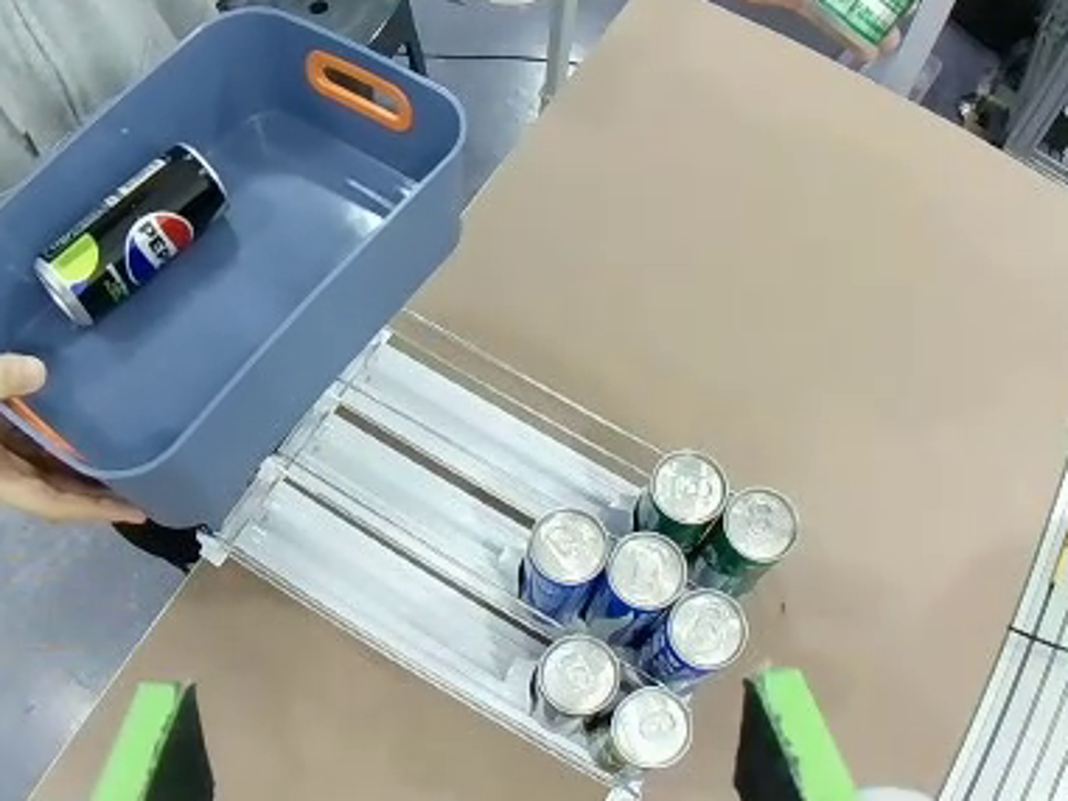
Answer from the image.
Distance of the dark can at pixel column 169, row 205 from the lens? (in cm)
approximately 55.5 centimetres
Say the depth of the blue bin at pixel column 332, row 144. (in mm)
approximately 628 millimetres
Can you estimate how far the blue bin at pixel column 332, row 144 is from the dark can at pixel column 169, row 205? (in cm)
approximately 12.2 centimetres
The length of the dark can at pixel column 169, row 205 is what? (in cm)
approximately 11.9 centimetres
